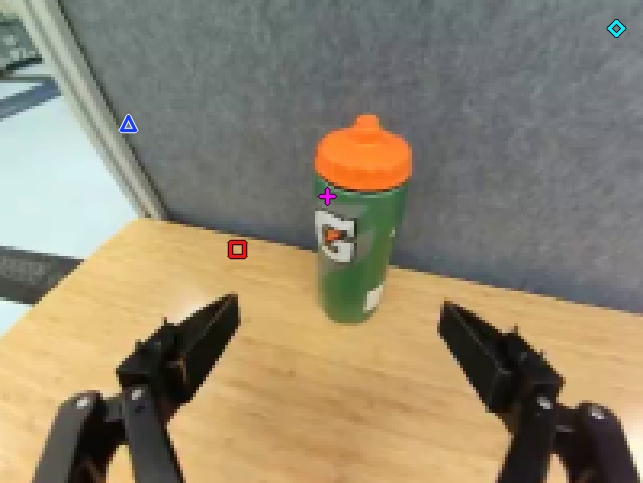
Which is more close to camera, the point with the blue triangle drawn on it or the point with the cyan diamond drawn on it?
The point with the cyan diamond drawn on it
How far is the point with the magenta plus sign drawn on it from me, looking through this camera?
18.4 cm
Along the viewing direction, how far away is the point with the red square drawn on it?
39.0 cm
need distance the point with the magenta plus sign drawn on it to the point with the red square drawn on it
24.7 cm
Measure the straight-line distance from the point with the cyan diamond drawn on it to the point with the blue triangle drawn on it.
49.4 cm
